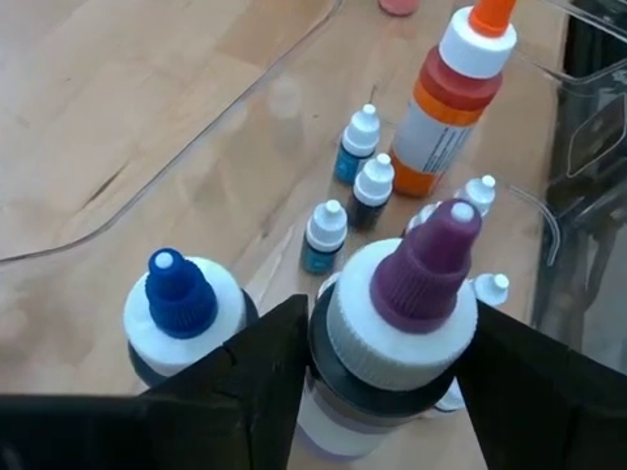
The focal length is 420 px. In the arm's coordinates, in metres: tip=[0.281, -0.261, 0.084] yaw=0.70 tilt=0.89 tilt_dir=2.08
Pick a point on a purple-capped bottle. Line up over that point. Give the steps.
Purple-capped bottle: pixel (408, 282)
Going straight down, the gripper lands at: (365, 313)
Offset right in the image ≈ -0.006 m, after correcting for the viewing angle (in raw pixels, the point is right of the landing spot)
Offset up in the image ≈ -0.010 m, after correcting for the viewing angle (in raw pixels, the point is above the landing spot)
Image right, in the arm's axes = (cos(yaw), sin(yaw)) = (cos(0.70), sin(0.70)) = (0.765, 0.644)
Image up, in the arm's axes = (-sin(yaw), cos(yaw)) = (-0.644, 0.765)
Move = offset right × image right + offset up × image up = -0.006 × (0.765, 0.644) + (-0.010) × (-0.644, 0.765) = (0.002, -0.012) m
Target = tip + move = (0.281, -0.261) + (0.002, -0.012) = (0.283, -0.273) m
Length of the move = √(0.002² + (-0.012)²) = 0.012 m
Already lined up (within 0.02 m)? 0.012 < 0.02, so yes
